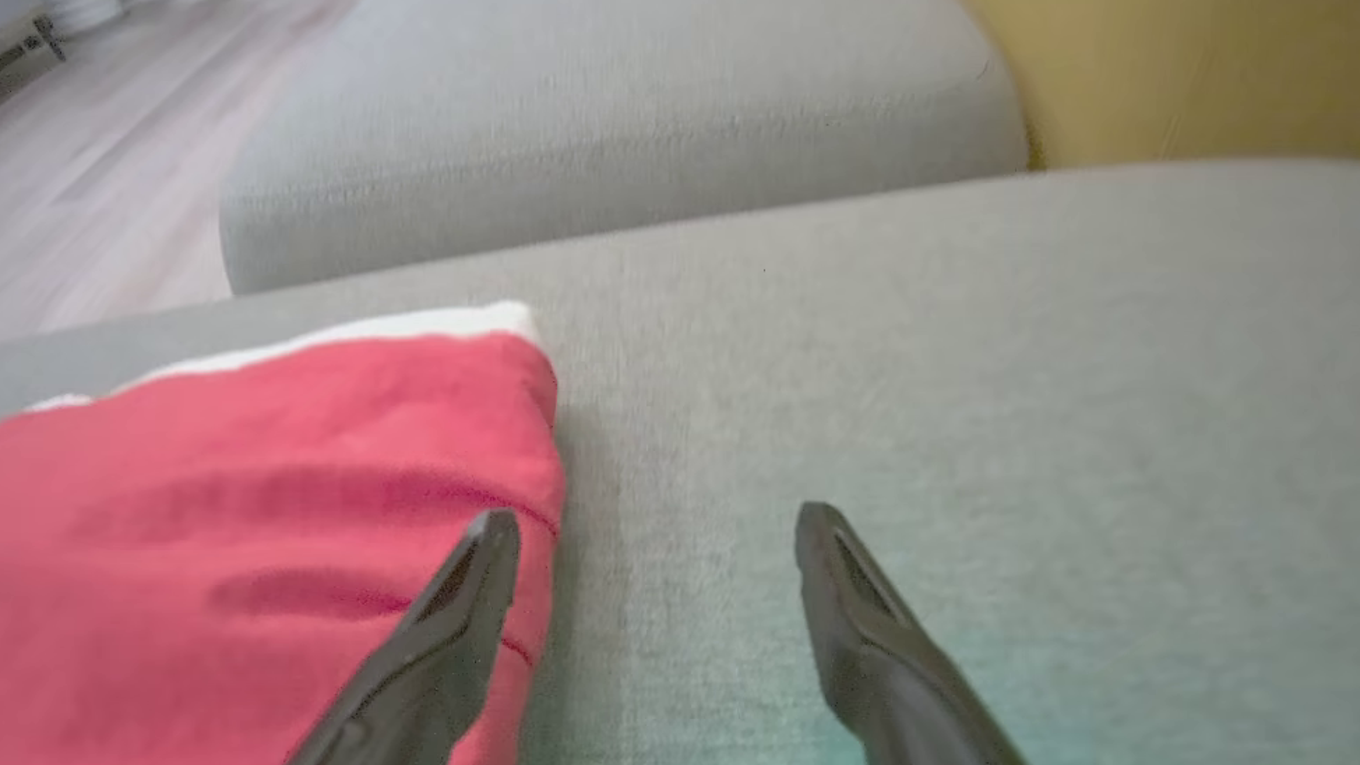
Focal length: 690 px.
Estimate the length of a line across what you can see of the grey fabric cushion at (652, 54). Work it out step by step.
Actual span ≈ 48.4 cm
Edge pixels: (272, 115), (960, 6)
Apparent span = sqrt((960 - 272)^2 + (115 - 6)^2) = 697 px
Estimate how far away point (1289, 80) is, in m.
0.316
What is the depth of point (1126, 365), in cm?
18.3
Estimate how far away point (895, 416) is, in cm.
18.0
